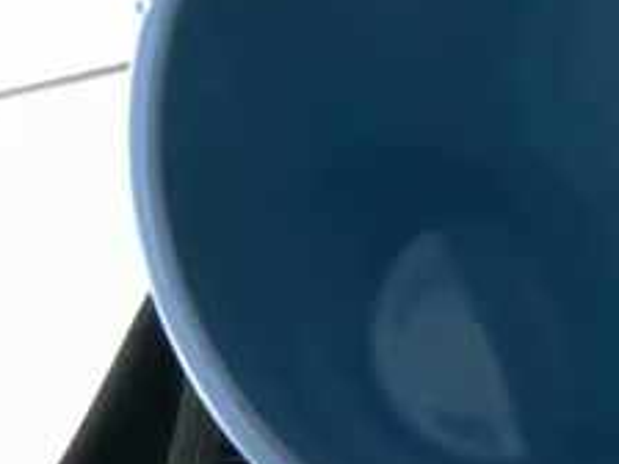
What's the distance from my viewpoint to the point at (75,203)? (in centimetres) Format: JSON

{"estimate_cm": 51.2}

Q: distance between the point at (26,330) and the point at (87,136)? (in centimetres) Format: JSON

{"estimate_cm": 14.3}

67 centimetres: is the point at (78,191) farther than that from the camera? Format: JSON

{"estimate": false}

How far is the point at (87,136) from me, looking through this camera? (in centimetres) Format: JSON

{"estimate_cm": 48.5}

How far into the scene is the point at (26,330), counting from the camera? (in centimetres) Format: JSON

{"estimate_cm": 56.1}

